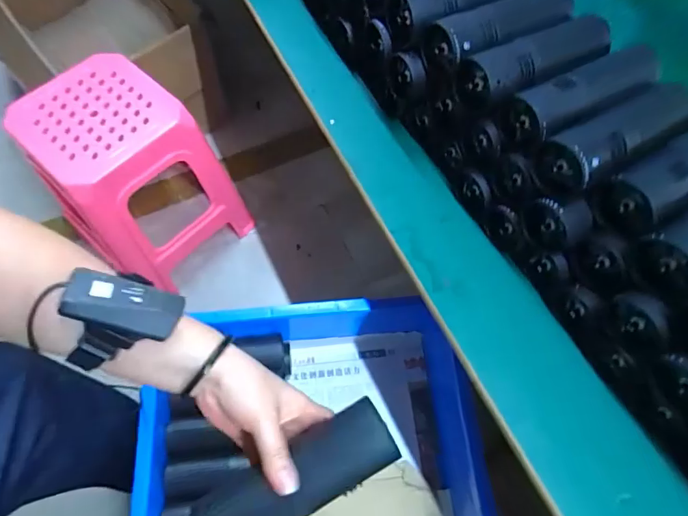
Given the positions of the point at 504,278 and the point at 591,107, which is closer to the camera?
the point at 591,107

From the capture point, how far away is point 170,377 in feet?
1.12

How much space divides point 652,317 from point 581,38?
291mm

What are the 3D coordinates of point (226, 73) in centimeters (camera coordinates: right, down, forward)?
(-36.6, -57.5, 139.1)

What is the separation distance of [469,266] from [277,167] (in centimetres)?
105.4

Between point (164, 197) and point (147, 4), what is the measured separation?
61.2cm

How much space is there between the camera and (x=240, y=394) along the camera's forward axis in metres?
0.34

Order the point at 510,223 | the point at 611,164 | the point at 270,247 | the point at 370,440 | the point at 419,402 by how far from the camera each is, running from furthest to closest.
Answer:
1. the point at 270,247
2. the point at 419,402
3. the point at 510,223
4. the point at 611,164
5. the point at 370,440

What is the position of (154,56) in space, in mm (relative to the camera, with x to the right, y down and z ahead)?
(-507, -541, 1194)

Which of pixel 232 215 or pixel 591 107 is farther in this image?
pixel 232 215

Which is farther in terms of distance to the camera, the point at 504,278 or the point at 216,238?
the point at 216,238

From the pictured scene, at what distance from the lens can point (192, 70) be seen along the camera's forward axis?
1.25 meters

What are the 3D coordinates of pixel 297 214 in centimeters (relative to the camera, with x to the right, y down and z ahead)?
(-14.5, -13.7, 139.4)

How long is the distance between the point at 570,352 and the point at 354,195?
37.48 inches

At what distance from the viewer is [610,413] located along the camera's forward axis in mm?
434

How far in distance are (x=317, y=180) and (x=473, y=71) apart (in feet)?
3.25

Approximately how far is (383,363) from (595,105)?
52.7 cm

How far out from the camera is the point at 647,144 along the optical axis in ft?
1.33

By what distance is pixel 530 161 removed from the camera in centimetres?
42.8

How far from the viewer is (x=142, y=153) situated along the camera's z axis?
0.90 meters

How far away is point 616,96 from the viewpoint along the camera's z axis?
1.388 feet

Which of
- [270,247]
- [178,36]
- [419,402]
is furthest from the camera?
[270,247]

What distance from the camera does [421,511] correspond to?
0.70 meters
